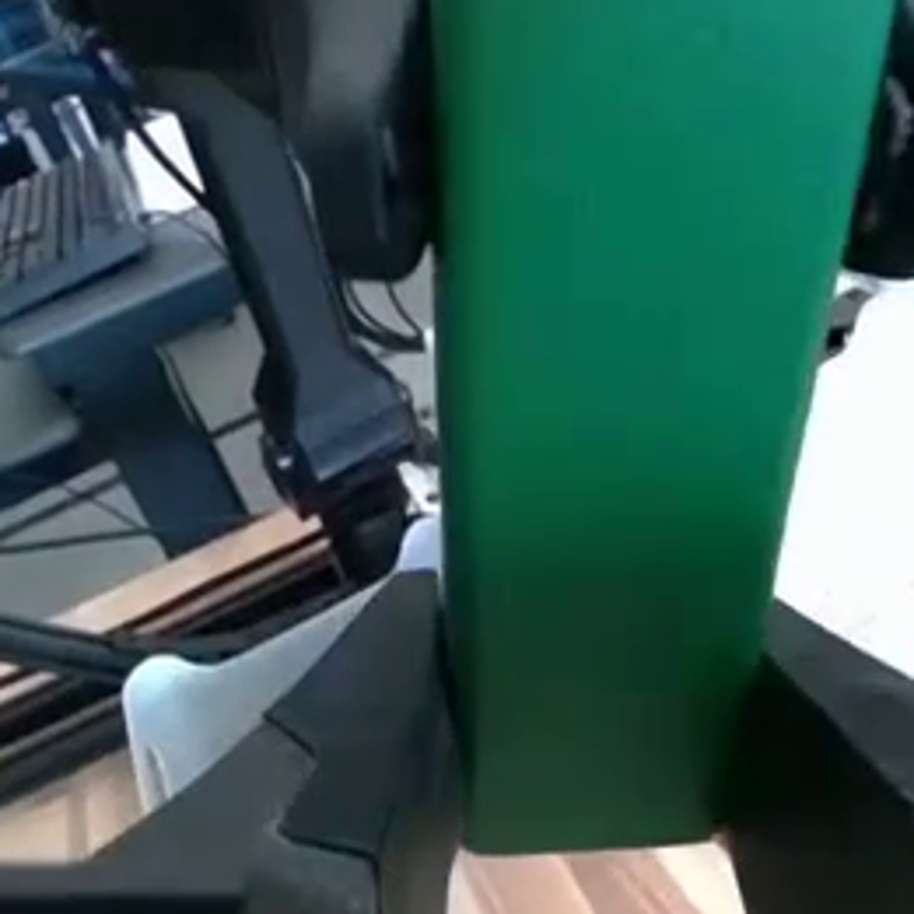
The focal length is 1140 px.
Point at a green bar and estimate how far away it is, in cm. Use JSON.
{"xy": [663, 8], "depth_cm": 6.4}
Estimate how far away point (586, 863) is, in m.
0.50
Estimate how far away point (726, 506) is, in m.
0.08
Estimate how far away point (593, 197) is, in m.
0.07
